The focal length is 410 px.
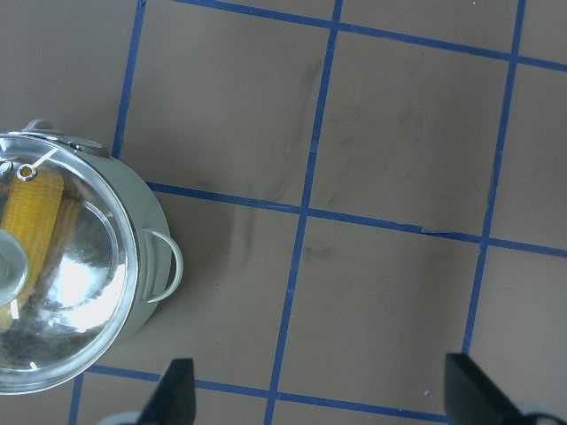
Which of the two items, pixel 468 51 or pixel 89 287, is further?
pixel 468 51

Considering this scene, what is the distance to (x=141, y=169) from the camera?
512 mm

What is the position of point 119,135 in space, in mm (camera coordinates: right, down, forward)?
(-211, -93, 510)

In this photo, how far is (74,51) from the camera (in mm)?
506

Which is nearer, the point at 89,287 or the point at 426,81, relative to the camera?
the point at 89,287

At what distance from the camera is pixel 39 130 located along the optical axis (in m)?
0.425

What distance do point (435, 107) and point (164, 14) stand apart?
1.183 feet

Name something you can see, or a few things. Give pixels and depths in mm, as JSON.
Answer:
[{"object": "pot", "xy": [151, 213], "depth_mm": 439}]

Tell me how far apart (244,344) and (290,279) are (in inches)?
3.98

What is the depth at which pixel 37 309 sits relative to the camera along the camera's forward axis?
433mm

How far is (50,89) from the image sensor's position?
19.91 inches

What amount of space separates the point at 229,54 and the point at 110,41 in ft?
0.485

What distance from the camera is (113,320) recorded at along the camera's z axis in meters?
0.390

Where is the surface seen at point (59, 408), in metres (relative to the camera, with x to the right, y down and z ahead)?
(-0.289, 0.251, 0.514)

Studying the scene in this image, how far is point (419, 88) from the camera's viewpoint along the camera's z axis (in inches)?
20.53

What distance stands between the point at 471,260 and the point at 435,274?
5.1 cm

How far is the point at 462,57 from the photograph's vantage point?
52.3 centimetres
